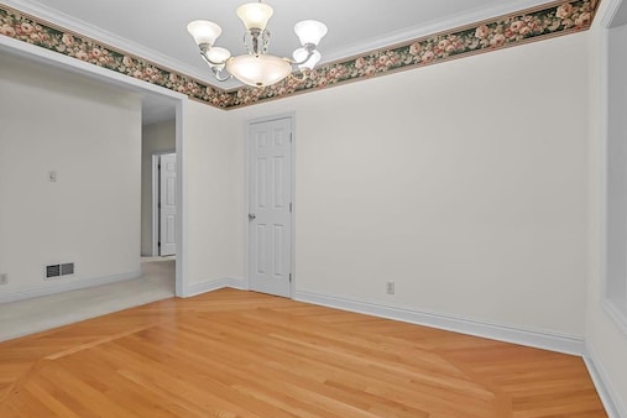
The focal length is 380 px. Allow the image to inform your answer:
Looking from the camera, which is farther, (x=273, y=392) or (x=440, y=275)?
(x=440, y=275)

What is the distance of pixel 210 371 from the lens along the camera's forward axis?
2560 mm

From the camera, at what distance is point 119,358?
2724mm

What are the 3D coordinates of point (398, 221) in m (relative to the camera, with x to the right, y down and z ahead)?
(0.82, 0.12, 3.68)

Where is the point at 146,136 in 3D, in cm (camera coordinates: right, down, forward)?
(-340, -147, 747)

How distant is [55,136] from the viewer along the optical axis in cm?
451

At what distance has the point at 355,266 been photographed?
3.95 m

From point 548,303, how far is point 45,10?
15.4 feet

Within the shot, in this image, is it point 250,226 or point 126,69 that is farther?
point 250,226

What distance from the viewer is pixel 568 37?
2.91 m

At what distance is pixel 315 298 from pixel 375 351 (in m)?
1.36

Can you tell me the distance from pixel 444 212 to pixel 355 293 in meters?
1.24

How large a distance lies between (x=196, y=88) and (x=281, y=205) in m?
1.79

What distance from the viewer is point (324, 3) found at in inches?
119

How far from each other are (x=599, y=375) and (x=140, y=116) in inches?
231

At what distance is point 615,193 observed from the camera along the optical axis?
2342 millimetres

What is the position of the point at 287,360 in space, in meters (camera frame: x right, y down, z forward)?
(-0.19, 1.10, 2.76)

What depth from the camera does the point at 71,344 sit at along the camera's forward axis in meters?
2.95

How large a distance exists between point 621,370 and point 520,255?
115 cm

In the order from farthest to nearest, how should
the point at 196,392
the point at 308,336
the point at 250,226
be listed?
the point at 250,226, the point at 308,336, the point at 196,392

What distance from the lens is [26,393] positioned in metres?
2.19

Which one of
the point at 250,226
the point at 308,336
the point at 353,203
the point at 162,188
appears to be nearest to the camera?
the point at 308,336

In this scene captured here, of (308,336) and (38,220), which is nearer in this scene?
(308,336)
